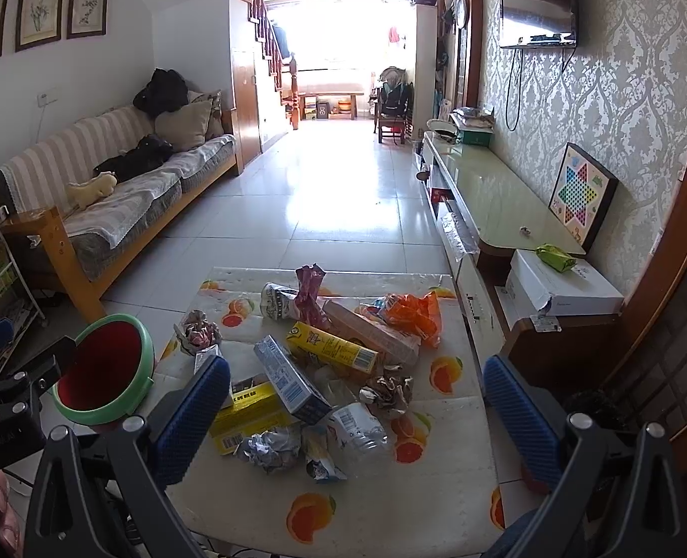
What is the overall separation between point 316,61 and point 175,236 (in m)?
3.646

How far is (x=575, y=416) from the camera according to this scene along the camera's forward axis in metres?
0.066

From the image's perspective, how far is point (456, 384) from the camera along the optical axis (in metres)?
0.429

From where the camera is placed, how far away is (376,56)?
358.7cm

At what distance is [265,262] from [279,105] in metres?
2.849

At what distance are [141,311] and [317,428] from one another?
1192 mm

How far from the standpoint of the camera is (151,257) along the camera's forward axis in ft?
4.917

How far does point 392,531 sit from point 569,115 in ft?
4.390

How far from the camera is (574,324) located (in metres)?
0.590

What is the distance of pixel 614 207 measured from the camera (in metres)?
0.654

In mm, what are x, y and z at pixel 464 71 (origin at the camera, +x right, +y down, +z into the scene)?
(909, -1582, 1840)

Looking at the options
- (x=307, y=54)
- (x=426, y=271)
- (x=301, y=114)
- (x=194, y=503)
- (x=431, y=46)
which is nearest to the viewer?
(x=194, y=503)

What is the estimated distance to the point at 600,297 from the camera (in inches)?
23.42

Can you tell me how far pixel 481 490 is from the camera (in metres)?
0.295

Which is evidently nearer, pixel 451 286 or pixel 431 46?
pixel 451 286

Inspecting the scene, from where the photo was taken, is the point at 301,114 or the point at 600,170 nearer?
the point at 600,170

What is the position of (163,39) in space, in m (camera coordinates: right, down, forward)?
(-1.632, -2.087, 1.757)

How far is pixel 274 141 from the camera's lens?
3.309 m

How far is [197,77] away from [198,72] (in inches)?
1.84

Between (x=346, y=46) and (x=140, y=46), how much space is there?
2.947 metres

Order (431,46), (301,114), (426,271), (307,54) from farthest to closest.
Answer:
(301,114) > (307,54) > (431,46) > (426,271)

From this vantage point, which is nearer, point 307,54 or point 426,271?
point 426,271

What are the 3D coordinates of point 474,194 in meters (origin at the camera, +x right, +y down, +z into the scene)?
(0.512, -0.328, 1.100)
